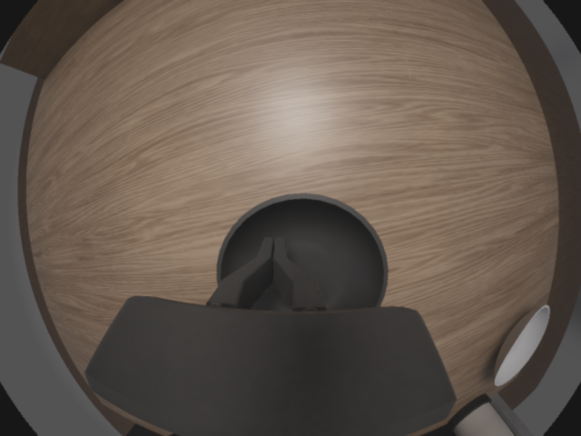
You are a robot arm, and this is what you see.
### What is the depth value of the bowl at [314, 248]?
13.9 cm

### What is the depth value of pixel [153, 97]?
14.2 cm

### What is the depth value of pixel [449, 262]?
13.7 cm

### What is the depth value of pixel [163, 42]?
13.7 cm

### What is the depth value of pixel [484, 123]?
12.3 cm

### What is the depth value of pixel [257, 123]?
13.9 cm

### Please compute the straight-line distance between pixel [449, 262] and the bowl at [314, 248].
12.0 cm

